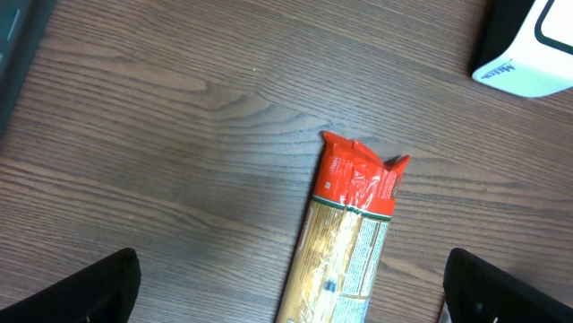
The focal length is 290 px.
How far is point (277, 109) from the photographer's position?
11.77 inches

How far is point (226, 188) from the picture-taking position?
0.962 ft

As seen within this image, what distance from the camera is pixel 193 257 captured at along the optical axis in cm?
29.0

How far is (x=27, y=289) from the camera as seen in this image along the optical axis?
0.27 m

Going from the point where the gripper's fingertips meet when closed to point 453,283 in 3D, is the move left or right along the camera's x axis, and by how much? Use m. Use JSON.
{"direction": "right", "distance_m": 0.049}

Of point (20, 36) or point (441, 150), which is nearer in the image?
point (20, 36)

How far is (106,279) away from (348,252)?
22.7 centimetres

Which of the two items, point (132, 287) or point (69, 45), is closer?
point (132, 287)

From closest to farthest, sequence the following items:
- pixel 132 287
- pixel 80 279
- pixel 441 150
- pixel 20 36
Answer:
pixel 80 279 < pixel 132 287 < pixel 20 36 < pixel 441 150

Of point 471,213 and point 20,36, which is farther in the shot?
point 471,213

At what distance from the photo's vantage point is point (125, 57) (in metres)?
0.28

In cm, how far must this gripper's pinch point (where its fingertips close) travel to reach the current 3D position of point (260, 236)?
20.9

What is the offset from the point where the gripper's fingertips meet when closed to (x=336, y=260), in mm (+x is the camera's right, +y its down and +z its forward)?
(47, 58, 178)

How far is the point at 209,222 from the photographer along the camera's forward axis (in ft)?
0.96

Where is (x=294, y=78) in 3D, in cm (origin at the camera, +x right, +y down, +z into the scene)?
(0.7, -8.7, 30.1)

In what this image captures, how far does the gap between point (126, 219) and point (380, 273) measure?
0.27 metres

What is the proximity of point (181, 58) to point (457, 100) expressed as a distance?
30.2cm

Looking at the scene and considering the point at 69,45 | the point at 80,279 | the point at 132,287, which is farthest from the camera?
the point at 69,45

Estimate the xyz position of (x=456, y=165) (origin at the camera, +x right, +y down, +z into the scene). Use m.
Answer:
(0.191, 0.003, 0.327)

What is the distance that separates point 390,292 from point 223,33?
1.073ft

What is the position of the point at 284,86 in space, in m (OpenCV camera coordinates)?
(-0.003, -0.078, 0.299)

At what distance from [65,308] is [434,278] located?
353 mm

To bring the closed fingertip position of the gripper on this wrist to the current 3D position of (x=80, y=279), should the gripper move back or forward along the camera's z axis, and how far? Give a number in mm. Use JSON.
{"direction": "back", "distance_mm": 23}

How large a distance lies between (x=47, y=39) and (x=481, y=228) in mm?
491

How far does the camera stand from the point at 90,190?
0.906 ft

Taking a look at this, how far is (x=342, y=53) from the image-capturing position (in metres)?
0.31

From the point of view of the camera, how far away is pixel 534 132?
339 millimetres
